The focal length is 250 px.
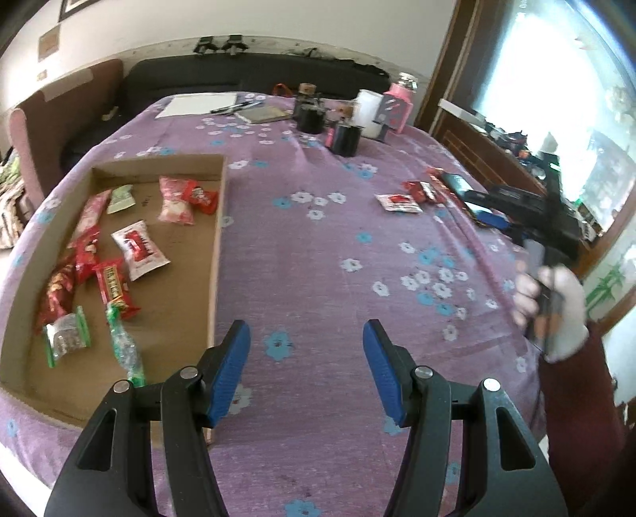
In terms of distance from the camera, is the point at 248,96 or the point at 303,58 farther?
the point at 303,58

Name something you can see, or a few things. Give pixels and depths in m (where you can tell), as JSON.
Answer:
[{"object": "box", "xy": [214, 253]}, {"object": "cloth", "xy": [318, 247], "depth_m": 0.257}]

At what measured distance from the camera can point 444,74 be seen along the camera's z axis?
3.656 ft

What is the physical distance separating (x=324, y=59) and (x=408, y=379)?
1.81 meters

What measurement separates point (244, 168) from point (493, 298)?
0.40m

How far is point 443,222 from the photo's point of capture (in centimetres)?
34.7

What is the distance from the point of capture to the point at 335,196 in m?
0.33

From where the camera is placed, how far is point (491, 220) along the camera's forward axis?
0.901 feet

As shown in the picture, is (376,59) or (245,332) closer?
(245,332)

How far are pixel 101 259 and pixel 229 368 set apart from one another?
20.3 cm

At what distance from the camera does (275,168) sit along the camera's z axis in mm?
339

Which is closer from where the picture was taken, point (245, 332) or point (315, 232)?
point (245, 332)

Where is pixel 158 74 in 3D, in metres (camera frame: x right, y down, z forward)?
(-0.935, -1.179, 0.991)

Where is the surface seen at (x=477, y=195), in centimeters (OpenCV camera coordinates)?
(22.1, -8.4, 25.1)

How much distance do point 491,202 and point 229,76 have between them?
60.97 inches

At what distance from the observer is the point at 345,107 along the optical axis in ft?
1.19

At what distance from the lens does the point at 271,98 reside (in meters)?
0.58

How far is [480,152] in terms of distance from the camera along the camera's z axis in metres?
0.91
